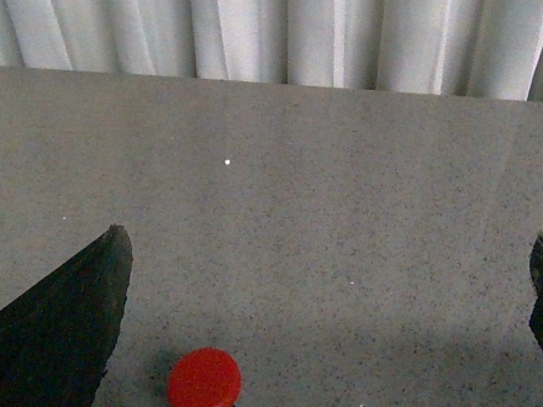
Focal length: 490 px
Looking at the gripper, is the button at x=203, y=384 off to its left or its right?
left
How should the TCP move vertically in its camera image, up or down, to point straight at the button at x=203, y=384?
down
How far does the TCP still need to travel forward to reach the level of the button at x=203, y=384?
around 75 millimeters
